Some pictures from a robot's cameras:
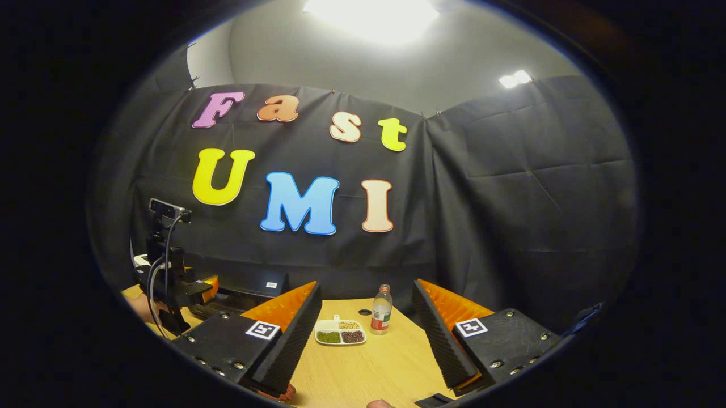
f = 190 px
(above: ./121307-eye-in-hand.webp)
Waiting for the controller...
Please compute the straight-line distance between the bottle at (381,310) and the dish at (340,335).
Roughly 15.4 cm.
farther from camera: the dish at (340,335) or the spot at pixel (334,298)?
The farther one is the spot at pixel (334,298).
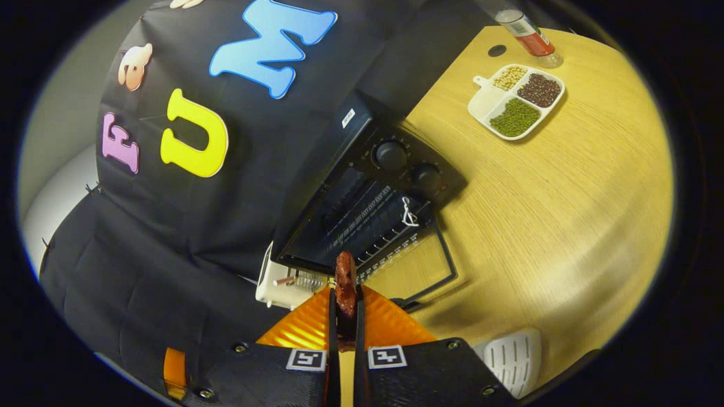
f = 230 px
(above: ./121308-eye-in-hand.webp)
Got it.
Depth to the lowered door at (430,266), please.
Depth: 30.2 cm.
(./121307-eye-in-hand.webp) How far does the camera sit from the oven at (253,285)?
The depth is 38.5 cm.
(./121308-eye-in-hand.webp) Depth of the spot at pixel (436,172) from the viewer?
I'd say 27.1 cm.
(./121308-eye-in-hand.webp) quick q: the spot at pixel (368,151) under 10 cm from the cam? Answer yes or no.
no
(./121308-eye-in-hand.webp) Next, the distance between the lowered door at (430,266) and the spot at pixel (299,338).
Close to 26.2 cm.
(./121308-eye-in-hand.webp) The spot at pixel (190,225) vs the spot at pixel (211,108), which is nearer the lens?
Closer: the spot at pixel (211,108)
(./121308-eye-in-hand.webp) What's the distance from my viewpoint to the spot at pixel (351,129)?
That's 25.2 cm.
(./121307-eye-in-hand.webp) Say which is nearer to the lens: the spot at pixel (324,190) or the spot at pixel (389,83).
It's the spot at pixel (324,190).
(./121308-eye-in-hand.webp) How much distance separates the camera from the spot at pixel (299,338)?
7.5 cm.
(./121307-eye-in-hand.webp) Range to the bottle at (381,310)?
It's about 43.8 cm away.
